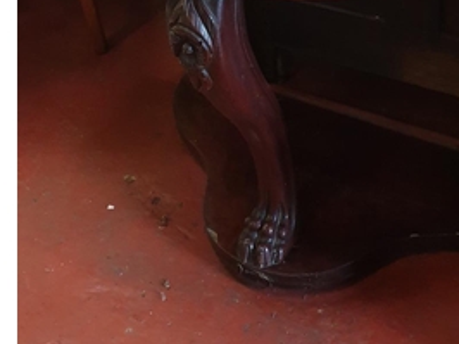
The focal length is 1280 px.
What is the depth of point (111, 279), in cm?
231.2
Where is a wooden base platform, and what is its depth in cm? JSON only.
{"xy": [354, 196], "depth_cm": 238.2}
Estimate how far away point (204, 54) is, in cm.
195.2
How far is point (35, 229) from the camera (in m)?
2.438
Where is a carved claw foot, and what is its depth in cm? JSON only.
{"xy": [264, 237], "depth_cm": 223.5}
